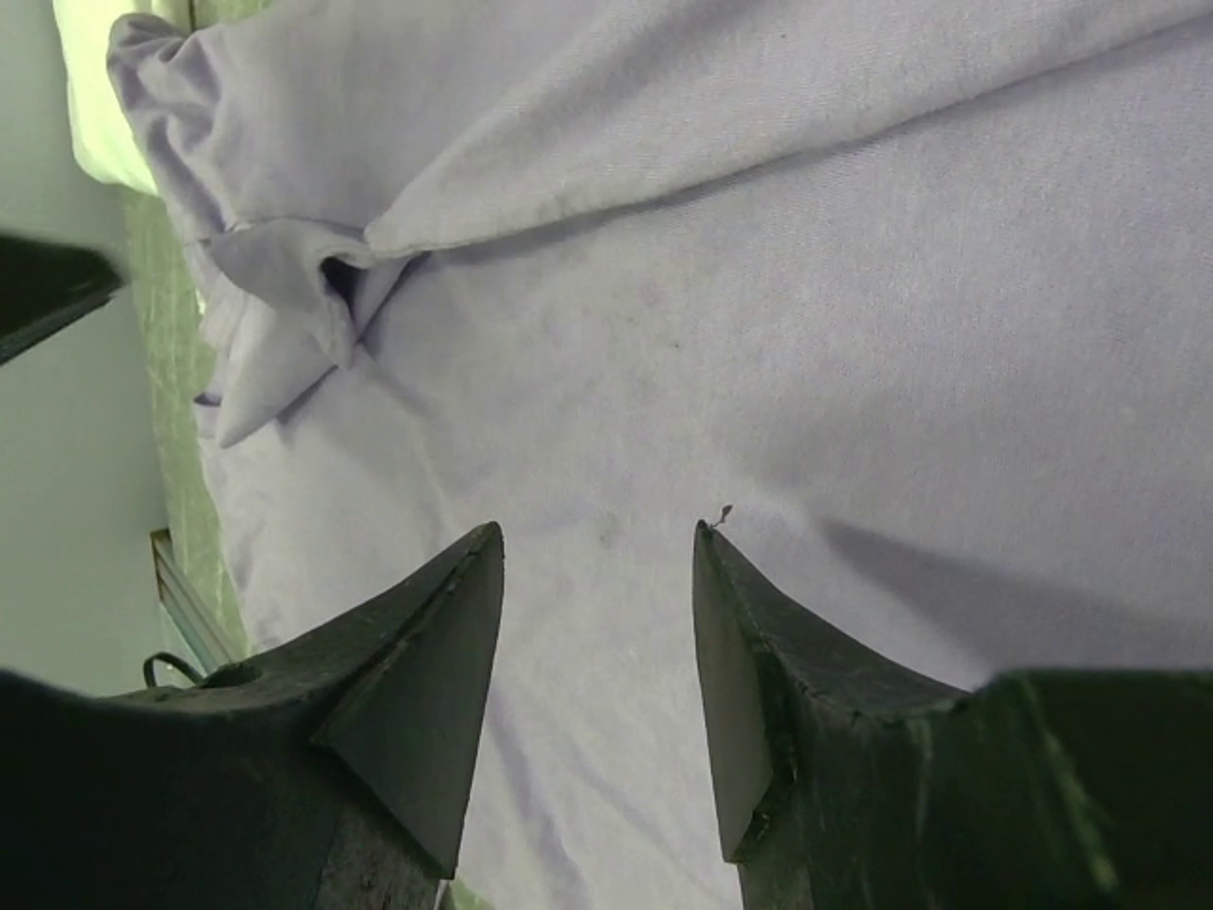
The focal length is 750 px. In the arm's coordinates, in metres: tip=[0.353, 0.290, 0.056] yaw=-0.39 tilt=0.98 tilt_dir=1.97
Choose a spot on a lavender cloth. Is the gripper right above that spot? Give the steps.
Lavender cloth: at (853, 273)
Going straight down, the gripper lands at: (722, 501)
Offset right in the picture ≈ 0.030 m
Offset up in the picture ≈ 0.052 m
Picture right, in the arm's axes = (cos(yaw), sin(yaw)) = (cos(-0.39), sin(-0.39)) = (0.925, -0.380)
Picture up, in the arm's axes = (-sin(yaw), cos(yaw)) = (0.380, 0.925)
Move = offset right · picture right + offset up · picture up = 0.030 · (0.925, -0.380) + 0.052 · (0.380, 0.925) = (0.048, 0.037) m
Goal = tip + move = (0.353, 0.290) + (0.048, 0.037) = (0.401, 0.327) m
Distance to move = √(0.048² + 0.037²) = 0.061 m
Lined up (within 0.02 m)? 0.061 ≥ 0.02, so no
